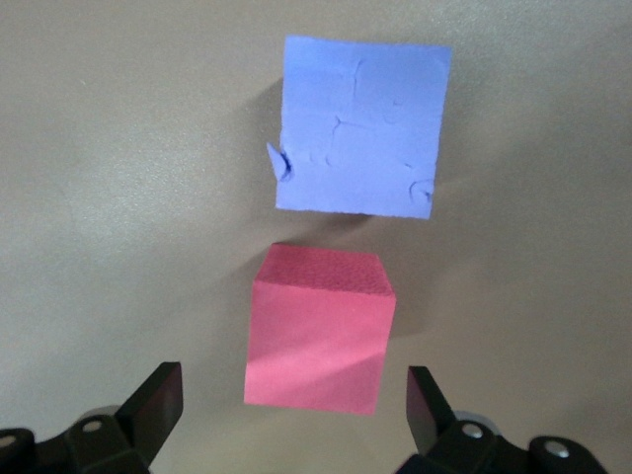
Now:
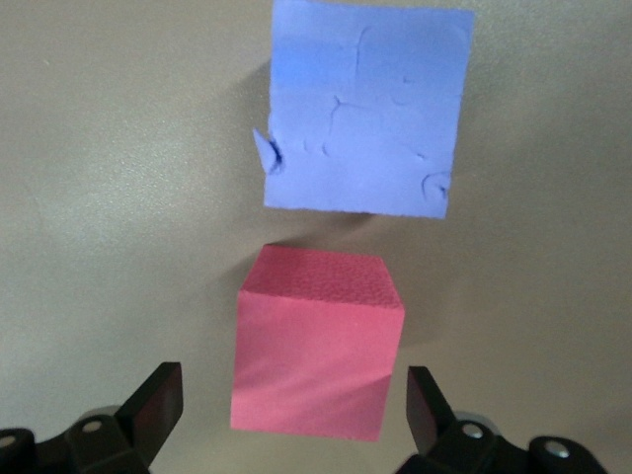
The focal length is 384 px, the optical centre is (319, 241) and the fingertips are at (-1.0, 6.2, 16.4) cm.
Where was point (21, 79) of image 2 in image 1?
[60, 97]
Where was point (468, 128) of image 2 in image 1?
[454, 140]
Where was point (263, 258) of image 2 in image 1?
[272, 254]
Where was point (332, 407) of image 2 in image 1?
[332, 383]
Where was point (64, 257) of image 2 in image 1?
[93, 254]
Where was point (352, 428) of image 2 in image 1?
[349, 402]
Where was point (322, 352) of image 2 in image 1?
[324, 334]
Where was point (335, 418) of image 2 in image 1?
[335, 392]
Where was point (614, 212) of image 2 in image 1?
[586, 215]
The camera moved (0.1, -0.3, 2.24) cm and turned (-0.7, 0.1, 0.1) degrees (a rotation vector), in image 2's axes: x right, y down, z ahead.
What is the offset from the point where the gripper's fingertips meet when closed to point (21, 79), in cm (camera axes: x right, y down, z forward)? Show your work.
In image 1: (60, 97)
Lens distortion: small
Without the rotation = (60, 97) rotated by (0.7, -0.1, -0.1) degrees = (58, 92)
Disparity in x = 58 - 21 = 37 px
Pixels from centre = 58 - 319 = -261 px
Depth = (focal length × move right - pixels from centre × move ahead) / disparity = (384 × 0.1 - (-261) × 2.24) / 37 = (38.4 - (-584.64)) / 37 = 623.04 / 37 = 16.8 cm
Right of the camera ≈ -13.2 cm
Down from the camera ≈ -7.2 cm
Offset = (right, down, depth) - fingertips = (-13.2, -7.2, 16.8) - (-1.0, 6.2, 16.4) = (-12.2, -13.4, 0.4) cm
Between the fingers? no
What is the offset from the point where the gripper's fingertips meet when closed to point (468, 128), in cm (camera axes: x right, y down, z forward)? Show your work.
In image 1: (454, 140)
Lens distortion: small, but the parallax is too slight for a reliable depth
Depth by eye ≈ 17.4 cm
Right of the camera = (x - centre x) × depth / focal length = (468 - 319) × 17.4 / 384 = 6.8 cm
Down from the camera = (y - centre y) × depth / focal length = (128 - 241) × 17.4 / 384 = -5.1 cm
Offset = (right, down, depth) - fingertips = (6.8, -5.1, 17.4) - (-1.0, 6.2, 16.4) = (7.8, -11.3, 1.0) cm
Between the fingers? no
